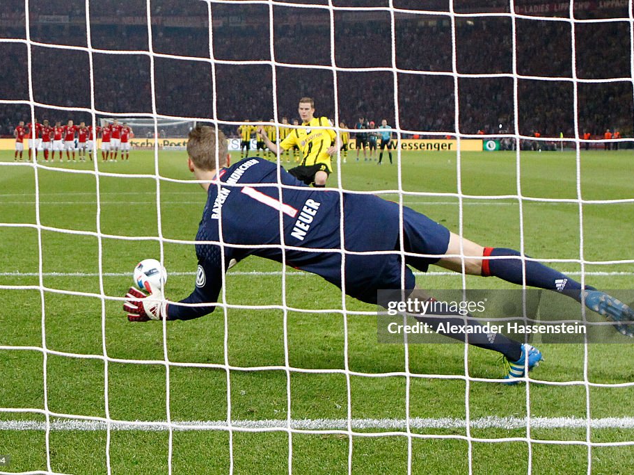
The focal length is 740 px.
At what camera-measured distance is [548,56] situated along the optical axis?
3109 centimetres

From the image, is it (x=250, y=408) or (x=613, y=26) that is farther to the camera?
(x=613, y=26)

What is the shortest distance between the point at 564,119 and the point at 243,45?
50.4 ft

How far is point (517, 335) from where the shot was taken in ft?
14.9

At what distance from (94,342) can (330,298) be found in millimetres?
1801

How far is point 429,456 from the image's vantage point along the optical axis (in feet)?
9.66

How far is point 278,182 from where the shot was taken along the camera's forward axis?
3324 millimetres

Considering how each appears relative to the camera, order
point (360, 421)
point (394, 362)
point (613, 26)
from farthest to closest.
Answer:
point (613, 26), point (394, 362), point (360, 421)

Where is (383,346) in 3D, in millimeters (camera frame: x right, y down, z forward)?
(390, 638, 4341)

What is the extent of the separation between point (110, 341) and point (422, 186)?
34.4 feet

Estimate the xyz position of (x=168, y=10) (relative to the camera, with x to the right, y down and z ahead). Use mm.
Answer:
(-7577, -11596, 37876)

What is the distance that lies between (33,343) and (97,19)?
36436 mm

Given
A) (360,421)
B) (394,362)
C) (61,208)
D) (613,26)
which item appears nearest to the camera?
(360,421)

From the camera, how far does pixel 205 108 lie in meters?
33.4

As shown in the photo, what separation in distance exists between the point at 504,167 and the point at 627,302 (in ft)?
46.8

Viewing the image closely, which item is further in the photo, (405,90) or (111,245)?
(405,90)

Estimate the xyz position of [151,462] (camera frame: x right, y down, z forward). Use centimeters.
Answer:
(-64, 87, 287)

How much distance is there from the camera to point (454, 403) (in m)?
3.46

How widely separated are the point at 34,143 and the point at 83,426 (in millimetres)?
1224

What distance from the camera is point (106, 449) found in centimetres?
287

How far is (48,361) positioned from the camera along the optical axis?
4.02 metres

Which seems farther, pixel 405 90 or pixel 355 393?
pixel 405 90

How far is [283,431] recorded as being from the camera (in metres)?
3.09
